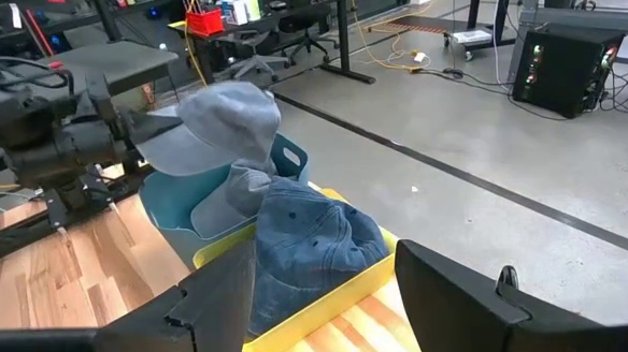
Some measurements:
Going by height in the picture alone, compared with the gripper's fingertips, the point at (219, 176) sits higher.
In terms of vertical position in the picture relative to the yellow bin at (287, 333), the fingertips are further up.
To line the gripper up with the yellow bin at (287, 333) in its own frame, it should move 2 centimetres left and 26 centimetres down.
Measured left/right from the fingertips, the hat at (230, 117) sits 10 centimetres left.
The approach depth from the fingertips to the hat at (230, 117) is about 40 centimetres.
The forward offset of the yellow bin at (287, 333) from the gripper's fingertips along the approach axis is 25 centimetres.
